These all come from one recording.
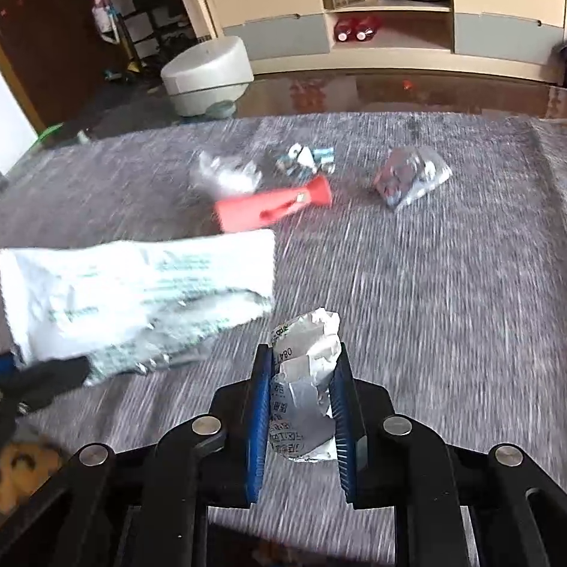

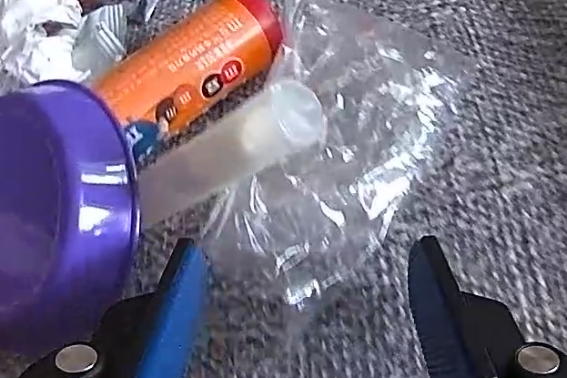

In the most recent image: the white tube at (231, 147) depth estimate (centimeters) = 10.7
